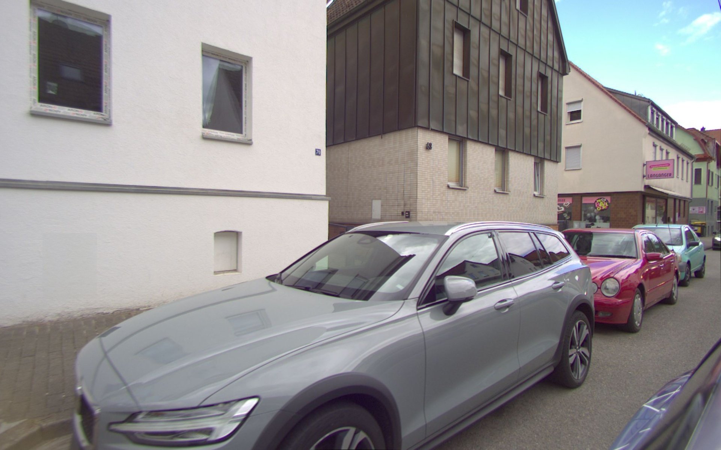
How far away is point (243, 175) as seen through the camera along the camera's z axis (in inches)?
240

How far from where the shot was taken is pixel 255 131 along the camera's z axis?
621cm

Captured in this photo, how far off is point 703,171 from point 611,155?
2600 cm

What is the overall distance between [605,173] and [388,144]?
19647 millimetres

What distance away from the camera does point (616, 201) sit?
22.5 metres

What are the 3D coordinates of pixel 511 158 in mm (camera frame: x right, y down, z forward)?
(4871, -1886, 11672)

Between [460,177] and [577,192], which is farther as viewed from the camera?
[577,192]

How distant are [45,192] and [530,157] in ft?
41.3

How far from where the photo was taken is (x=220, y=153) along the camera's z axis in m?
5.84

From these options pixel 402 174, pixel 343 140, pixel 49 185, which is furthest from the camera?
pixel 343 140

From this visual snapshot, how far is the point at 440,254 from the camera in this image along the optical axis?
178 inches

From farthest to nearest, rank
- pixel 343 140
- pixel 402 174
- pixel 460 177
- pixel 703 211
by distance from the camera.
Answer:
pixel 703 211 > pixel 343 140 > pixel 460 177 > pixel 402 174

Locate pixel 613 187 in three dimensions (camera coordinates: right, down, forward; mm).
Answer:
(15547, -1936, 22501)

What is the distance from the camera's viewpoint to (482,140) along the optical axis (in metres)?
10.6

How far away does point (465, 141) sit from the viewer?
10.2m

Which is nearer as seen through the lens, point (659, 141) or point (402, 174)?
point (402, 174)

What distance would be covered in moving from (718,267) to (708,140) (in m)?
38.3

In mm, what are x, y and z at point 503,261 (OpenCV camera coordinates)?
(1532, 405, 3856)

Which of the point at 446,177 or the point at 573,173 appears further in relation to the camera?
the point at 573,173

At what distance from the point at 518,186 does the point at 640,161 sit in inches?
586

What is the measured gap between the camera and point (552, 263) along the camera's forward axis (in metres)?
3.54

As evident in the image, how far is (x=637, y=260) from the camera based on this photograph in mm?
5483

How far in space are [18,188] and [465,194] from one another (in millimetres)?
8925
